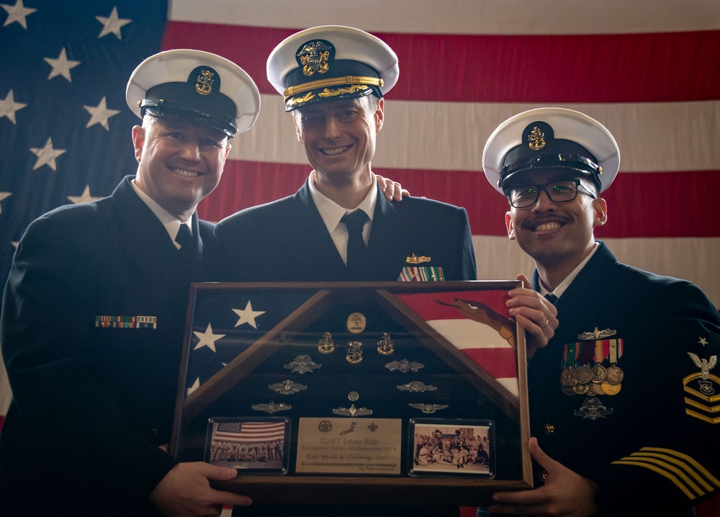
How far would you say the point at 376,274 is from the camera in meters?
1.83

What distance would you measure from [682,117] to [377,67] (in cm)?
184

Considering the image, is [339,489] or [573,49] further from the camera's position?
[573,49]

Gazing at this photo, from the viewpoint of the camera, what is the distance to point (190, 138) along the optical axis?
188 cm

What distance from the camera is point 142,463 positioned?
56.8 inches

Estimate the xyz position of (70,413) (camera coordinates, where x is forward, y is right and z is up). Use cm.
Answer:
(150, -70, -38)

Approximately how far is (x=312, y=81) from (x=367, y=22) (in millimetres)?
1590

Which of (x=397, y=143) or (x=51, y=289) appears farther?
(x=397, y=143)

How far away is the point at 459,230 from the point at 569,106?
1600 mm

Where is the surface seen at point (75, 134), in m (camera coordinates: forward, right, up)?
(3.12, -1.43, 0.63)

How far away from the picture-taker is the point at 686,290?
174 cm

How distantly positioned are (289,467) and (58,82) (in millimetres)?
2593

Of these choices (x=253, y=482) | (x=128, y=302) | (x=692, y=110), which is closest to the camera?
(x=253, y=482)

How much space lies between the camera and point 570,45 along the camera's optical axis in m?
3.21

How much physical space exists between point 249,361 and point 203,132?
754mm

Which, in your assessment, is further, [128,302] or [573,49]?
[573,49]

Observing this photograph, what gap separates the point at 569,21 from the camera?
3232 millimetres

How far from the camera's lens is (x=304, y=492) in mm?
1431

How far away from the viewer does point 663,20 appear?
3164 mm

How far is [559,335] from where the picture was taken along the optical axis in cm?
180

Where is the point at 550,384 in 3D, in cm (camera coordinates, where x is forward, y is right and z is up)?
(173, 53, -35)

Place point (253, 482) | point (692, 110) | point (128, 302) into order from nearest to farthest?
1. point (253, 482)
2. point (128, 302)
3. point (692, 110)

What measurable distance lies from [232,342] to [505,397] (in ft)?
2.26
